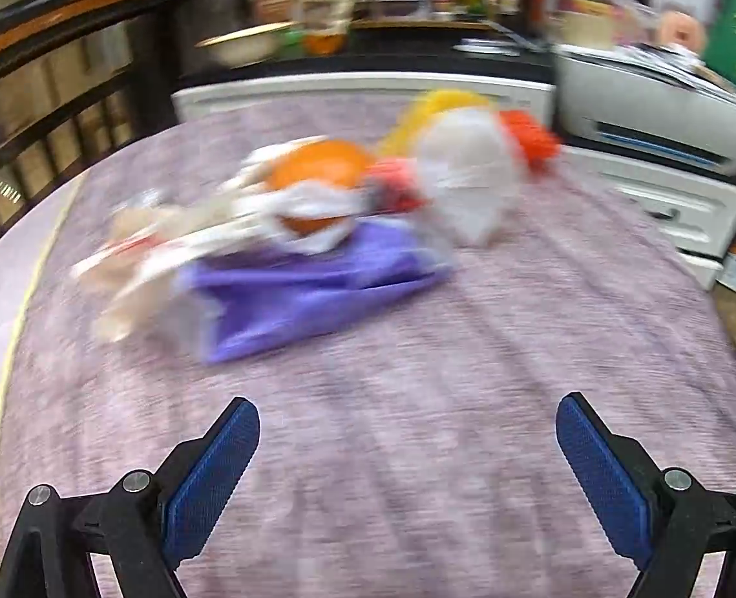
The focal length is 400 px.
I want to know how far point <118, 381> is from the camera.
19.8 centimeters
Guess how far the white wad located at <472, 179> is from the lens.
21.9 centimeters
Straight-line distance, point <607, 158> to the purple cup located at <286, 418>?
no purple cup in this image
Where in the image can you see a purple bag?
<304, 289>
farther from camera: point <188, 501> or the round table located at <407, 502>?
the round table located at <407, 502>
